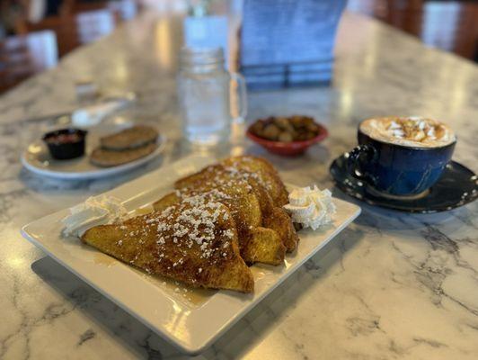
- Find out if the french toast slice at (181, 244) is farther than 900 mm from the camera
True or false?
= False
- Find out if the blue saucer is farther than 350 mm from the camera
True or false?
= True
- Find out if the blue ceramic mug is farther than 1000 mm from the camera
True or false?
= False
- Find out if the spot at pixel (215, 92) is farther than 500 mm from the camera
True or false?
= True
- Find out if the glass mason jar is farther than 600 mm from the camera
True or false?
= True
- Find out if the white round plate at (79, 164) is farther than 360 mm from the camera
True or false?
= True
